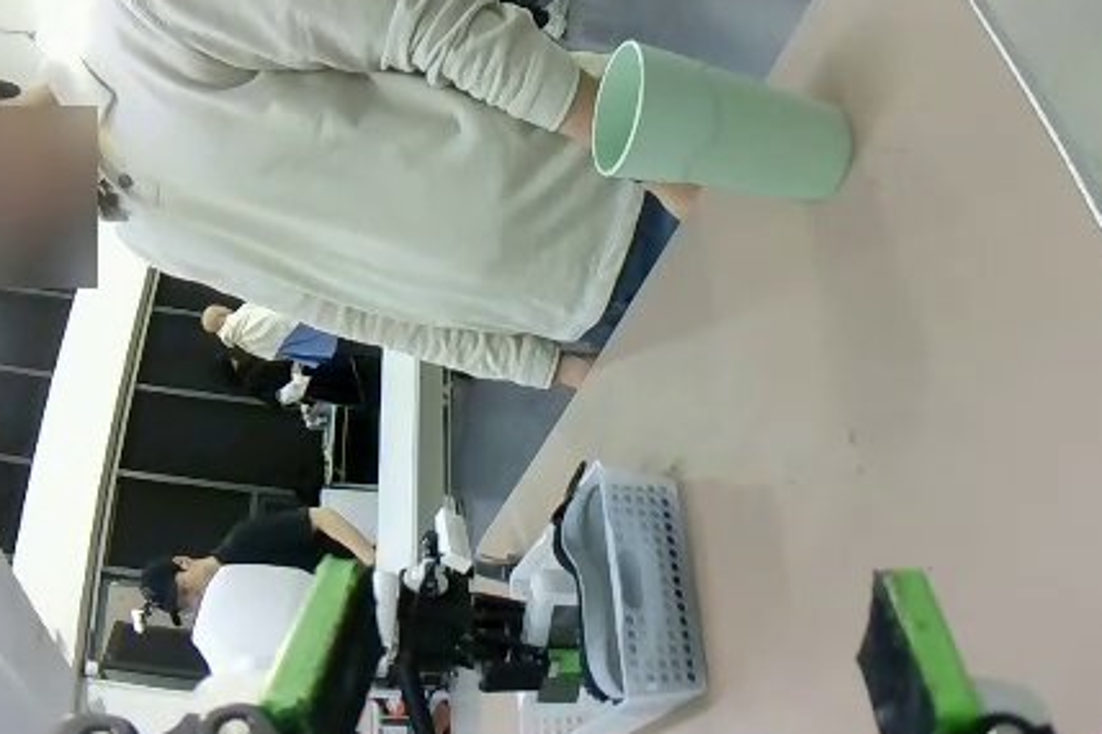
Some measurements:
In this image, is the cup at column 719, row 124 narrower than 6 cm? Write 1 for yes and 0 for no.
Answer: 0
What is the true length of the cup at column 719, row 124, not its size in pixels?
Answer: Approx. 17.2 cm
